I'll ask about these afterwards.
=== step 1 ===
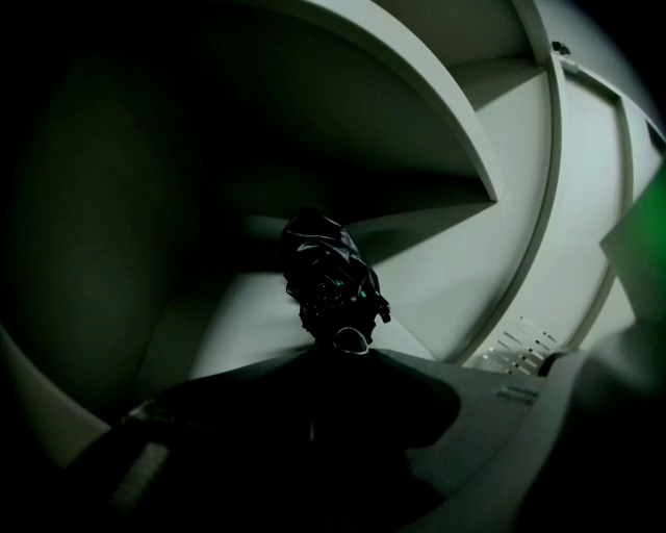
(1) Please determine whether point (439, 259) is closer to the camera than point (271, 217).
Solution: yes
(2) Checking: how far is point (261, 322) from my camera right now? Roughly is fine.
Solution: 169 millimeters
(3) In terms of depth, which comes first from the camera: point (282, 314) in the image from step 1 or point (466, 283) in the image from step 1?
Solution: point (466, 283) in the image from step 1
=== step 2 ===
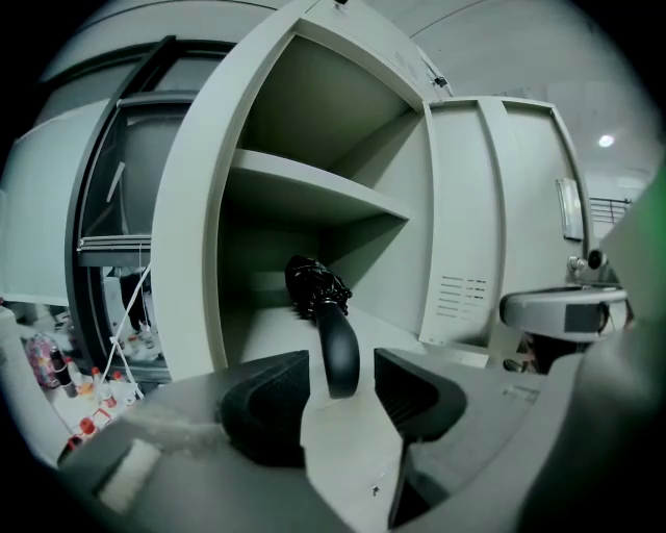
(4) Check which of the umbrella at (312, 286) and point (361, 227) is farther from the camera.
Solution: point (361, 227)
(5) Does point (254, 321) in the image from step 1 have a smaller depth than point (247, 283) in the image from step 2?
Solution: yes
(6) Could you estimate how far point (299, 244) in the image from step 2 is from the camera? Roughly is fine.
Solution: 499 millimeters
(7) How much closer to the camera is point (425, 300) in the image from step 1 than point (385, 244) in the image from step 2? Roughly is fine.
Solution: 107 millimeters
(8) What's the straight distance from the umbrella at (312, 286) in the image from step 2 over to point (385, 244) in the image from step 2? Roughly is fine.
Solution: 179 millimeters
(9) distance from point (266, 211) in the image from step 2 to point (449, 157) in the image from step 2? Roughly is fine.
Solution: 343 millimeters
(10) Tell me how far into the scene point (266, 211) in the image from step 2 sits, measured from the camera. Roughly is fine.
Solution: 301 millimeters
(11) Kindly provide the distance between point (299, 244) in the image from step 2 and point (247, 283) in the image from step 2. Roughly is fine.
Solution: 203 millimeters
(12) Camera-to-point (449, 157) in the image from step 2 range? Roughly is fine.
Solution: 181 millimeters
